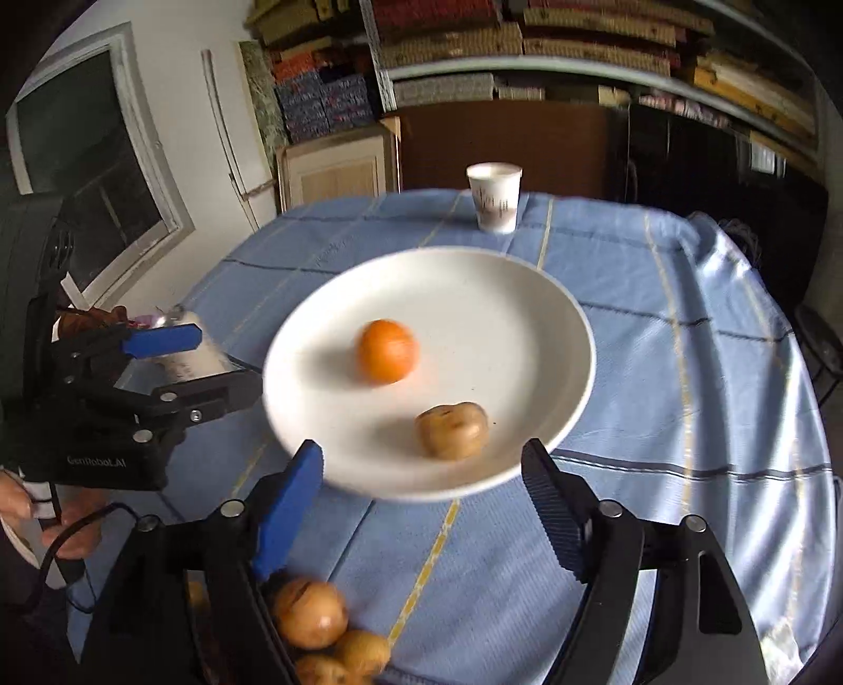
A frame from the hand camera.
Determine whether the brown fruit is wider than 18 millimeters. yes
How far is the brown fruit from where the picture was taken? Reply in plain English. Close to 177 millimeters.
